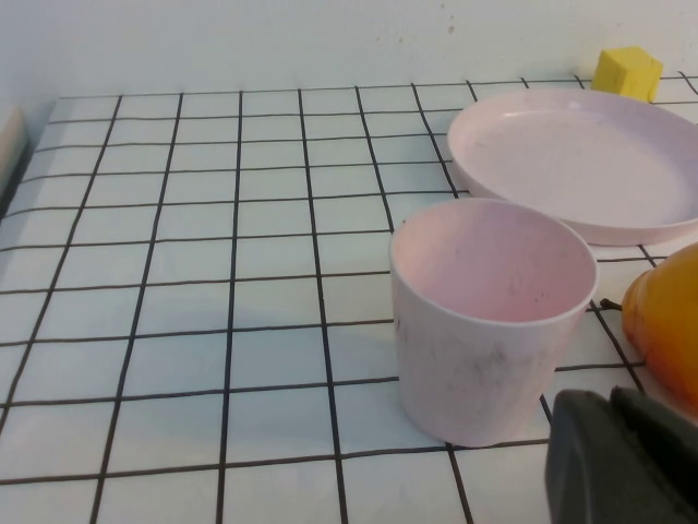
Measured from the camera, the farther of the fruit near <671, 321> and the plate near <578, 158> is the plate.
